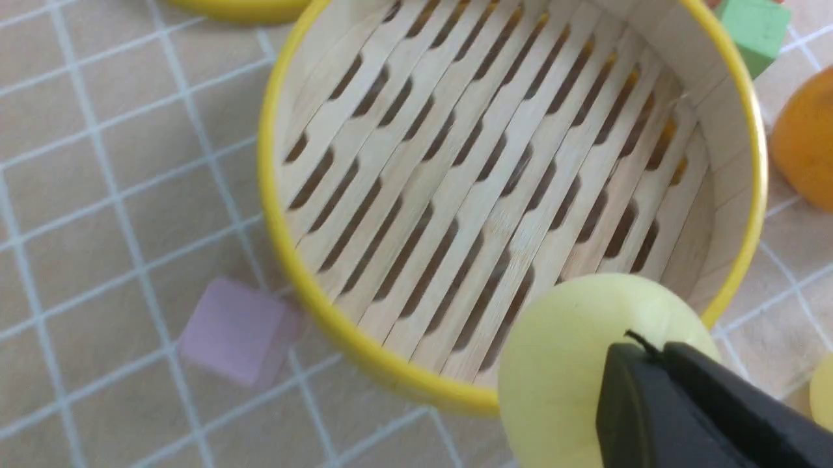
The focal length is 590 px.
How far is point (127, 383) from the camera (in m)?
0.265
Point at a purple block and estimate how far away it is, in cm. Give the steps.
Position in the image: (241, 332)
Opposite edges: (195, 310), (286, 355)
Size in pixels = sqrt((286 - 195)^2 + (355 - 310)^2) = 102 px
Physical size: about 4.3 cm
Distance from the camera = focal length * physical size / size in pixels = 590 * 4.3 / 102 = 24.9 cm
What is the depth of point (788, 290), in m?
0.308
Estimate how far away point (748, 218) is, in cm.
25.2
